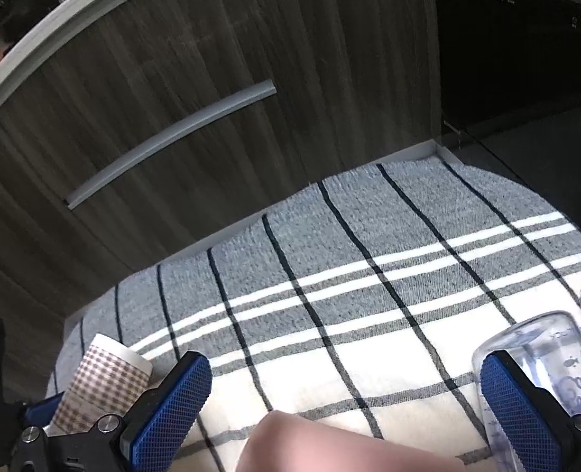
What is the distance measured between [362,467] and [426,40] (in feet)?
2.795

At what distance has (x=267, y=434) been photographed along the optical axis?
13.6 centimetres

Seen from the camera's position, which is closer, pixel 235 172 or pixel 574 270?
pixel 574 270

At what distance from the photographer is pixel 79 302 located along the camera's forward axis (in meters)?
0.930

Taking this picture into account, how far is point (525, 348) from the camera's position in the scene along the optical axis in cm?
11.9

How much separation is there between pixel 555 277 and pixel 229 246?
0.287 m

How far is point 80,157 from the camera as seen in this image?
636 mm

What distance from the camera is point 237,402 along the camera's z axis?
21.4 cm

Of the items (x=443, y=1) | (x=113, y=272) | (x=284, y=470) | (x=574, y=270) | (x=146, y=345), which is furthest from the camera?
(x=113, y=272)

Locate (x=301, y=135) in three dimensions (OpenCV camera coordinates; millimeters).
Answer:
(21, -251, 785)

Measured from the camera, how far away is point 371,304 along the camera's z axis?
0.747 ft

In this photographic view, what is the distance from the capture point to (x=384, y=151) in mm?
886

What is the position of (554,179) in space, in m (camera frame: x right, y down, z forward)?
(0.492, -0.121, 0.464)

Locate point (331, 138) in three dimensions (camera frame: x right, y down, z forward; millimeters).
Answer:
(101, -255, 816)

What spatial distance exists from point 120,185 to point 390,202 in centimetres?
68.6

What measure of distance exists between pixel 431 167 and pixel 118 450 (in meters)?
0.319

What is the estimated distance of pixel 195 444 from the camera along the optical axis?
203mm

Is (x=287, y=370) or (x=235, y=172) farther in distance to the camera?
(x=235, y=172)

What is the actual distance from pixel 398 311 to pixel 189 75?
62.5 centimetres

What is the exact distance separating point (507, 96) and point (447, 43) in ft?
0.685

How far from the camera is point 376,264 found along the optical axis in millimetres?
247

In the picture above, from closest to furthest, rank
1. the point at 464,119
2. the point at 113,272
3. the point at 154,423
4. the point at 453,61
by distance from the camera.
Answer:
the point at 154,423 < the point at 453,61 < the point at 464,119 < the point at 113,272
